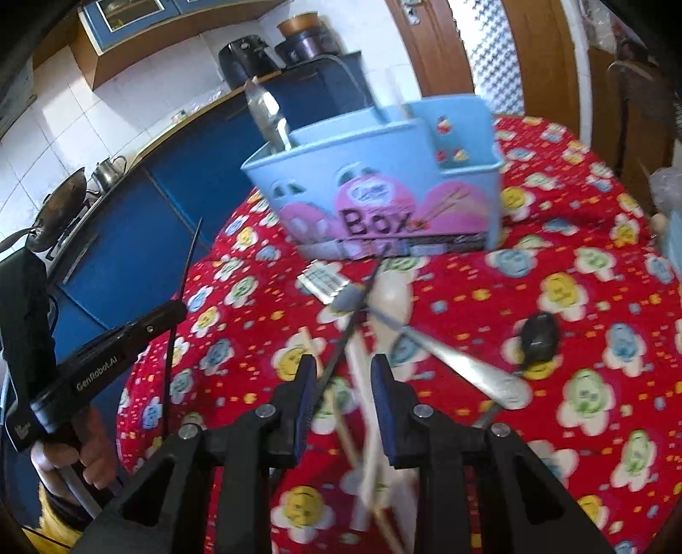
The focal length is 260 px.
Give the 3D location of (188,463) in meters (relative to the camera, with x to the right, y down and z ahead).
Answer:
(-0.042, 0.046, 0.052)

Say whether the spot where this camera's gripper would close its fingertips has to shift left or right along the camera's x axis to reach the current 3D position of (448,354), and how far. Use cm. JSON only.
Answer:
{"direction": "right", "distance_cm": 6.0}

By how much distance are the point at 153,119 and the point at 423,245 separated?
1.298 m

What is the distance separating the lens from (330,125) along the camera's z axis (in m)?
0.189

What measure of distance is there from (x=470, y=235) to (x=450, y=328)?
0.243 feet

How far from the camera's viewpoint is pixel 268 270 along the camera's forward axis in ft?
0.854

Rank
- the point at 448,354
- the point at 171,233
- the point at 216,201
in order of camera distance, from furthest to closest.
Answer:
the point at 216,201 → the point at 171,233 → the point at 448,354

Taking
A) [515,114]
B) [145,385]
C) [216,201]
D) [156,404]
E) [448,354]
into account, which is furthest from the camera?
[515,114]

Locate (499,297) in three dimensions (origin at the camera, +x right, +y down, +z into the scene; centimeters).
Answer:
(10.4, 0.1, 15.0)

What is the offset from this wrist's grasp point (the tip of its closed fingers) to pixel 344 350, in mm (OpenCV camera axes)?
(1, -1, 39)

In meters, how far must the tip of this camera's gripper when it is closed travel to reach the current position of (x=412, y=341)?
0.052

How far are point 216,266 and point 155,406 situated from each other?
0.191 metres

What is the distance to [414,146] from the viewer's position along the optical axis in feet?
0.431

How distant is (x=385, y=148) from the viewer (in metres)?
0.137

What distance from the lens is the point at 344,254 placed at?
0.744ft

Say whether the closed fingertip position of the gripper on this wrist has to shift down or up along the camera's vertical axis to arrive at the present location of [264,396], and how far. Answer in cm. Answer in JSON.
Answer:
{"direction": "down", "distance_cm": 3.6}

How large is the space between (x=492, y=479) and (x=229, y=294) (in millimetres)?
271

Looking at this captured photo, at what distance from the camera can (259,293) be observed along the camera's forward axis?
24.3cm

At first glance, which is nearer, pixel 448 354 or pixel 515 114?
pixel 448 354

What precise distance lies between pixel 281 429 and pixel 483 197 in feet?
0.567

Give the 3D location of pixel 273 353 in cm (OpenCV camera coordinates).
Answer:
(-5.3, 4.4, 19.5)

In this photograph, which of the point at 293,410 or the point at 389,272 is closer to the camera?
the point at 293,410

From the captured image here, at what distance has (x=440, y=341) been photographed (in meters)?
0.150

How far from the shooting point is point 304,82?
0.796 metres

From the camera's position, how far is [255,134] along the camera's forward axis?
28.34 inches

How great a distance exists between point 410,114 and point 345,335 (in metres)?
0.174
